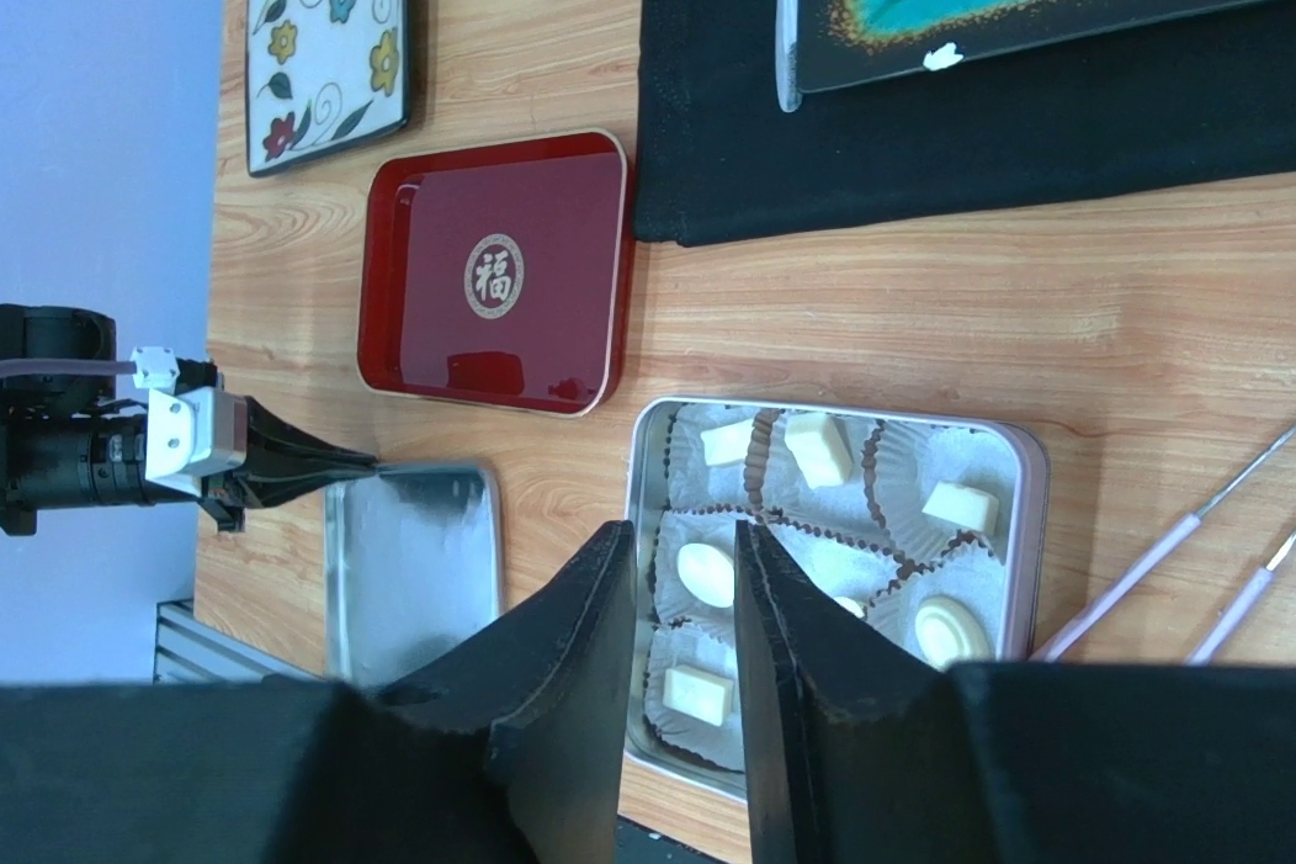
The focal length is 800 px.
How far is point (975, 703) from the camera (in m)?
0.033
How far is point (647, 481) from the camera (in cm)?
40.9
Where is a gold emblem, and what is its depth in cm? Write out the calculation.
Pixel: (493, 269)
Endpoints: (494, 234), (494, 318)
Span in the image = 318 - 234 = 84 px
Physical span ~ 5.5 cm
Depth = focal length * physical span / span in the image = 800 * 5.5 / 84 = 52.4 cm
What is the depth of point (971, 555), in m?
0.325
